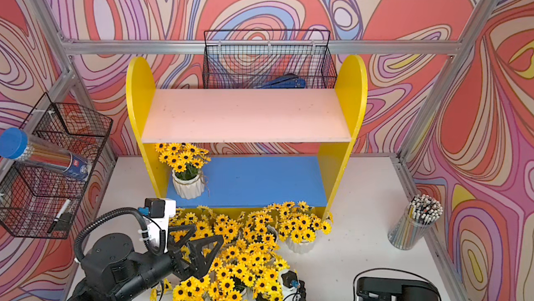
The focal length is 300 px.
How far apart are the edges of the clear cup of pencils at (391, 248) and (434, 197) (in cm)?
20.9
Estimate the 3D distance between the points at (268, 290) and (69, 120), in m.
0.81
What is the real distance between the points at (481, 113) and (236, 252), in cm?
78.5
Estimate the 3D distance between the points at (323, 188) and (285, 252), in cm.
23.4
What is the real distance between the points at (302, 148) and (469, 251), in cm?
65.0
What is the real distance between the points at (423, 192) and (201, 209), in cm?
83.8
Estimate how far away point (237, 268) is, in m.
0.76
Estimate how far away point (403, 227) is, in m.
0.92
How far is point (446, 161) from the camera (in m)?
1.00
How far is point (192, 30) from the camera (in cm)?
90.2
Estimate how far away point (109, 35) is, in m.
0.89
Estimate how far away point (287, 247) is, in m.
0.97
